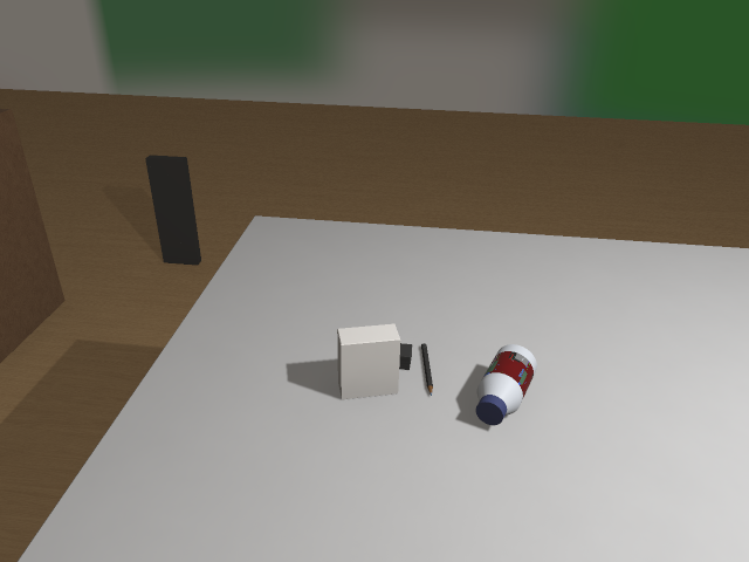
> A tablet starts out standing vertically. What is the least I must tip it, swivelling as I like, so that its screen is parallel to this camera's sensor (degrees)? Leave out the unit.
30
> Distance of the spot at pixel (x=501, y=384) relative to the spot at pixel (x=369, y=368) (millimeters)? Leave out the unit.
143
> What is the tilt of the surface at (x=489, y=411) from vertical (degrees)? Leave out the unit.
0
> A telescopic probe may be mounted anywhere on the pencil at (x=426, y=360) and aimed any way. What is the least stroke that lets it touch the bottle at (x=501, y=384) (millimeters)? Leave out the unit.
52
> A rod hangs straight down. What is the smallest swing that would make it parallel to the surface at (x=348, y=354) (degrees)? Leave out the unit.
0
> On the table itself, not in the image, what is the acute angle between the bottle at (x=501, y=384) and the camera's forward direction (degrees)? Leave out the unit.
27
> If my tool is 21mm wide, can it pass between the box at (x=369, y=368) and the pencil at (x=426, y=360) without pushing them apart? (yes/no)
yes
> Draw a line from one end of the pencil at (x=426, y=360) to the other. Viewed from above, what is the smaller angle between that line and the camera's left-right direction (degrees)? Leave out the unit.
89
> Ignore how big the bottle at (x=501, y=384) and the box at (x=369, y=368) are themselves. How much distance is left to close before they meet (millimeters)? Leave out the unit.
87
